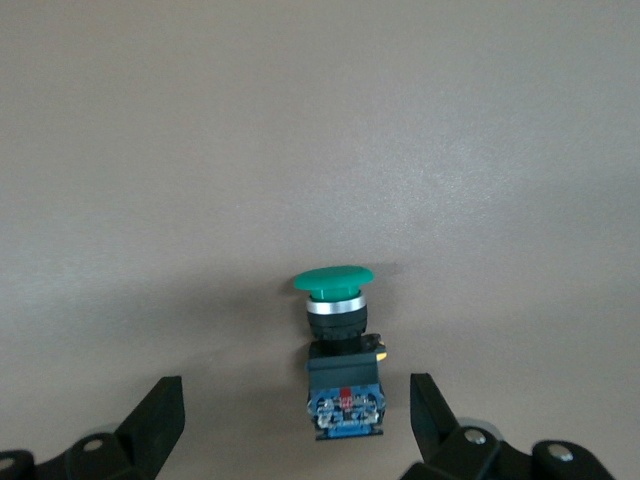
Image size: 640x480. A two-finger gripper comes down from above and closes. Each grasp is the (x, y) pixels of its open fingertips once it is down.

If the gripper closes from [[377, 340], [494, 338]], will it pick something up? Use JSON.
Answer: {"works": false, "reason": "finger_hits_object"}

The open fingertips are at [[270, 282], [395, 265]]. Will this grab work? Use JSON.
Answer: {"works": true}

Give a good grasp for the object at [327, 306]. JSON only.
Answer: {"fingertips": [[286, 348], [402, 337]]}

